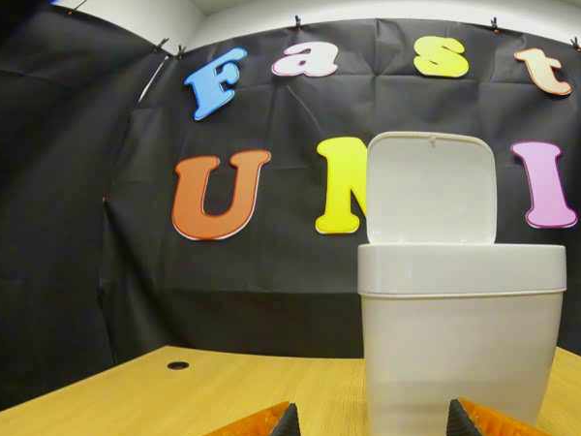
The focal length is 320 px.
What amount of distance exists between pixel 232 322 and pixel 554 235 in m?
0.890

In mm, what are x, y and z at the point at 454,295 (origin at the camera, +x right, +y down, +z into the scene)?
(107, 55, 175)

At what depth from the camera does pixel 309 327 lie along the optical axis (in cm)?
68.4

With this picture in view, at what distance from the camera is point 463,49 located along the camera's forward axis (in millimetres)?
833

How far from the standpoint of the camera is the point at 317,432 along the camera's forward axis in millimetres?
304

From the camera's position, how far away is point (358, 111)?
829mm

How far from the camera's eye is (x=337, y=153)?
2.601ft

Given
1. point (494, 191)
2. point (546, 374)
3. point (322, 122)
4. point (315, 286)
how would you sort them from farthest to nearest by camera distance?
point (322, 122), point (315, 286), point (494, 191), point (546, 374)

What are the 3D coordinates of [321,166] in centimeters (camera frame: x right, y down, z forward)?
(7.6, -15.5, 80.1)

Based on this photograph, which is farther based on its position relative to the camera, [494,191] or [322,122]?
[322,122]

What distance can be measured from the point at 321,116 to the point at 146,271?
0.686m

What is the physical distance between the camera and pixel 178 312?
2.560 ft

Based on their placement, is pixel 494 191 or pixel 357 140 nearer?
pixel 494 191

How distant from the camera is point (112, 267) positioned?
0.814m

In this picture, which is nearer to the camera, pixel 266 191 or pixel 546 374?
pixel 546 374

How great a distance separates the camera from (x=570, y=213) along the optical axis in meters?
0.558

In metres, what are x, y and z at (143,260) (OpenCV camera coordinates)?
(-0.430, 0.109, 0.815)

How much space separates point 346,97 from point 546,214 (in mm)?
669

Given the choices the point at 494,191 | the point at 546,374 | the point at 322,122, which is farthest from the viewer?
the point at 322,122

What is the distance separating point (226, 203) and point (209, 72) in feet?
1.968

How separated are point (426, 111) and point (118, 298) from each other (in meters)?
1.082

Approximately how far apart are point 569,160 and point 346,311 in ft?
2.653

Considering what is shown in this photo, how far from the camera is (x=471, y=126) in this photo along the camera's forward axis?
751 millimetres
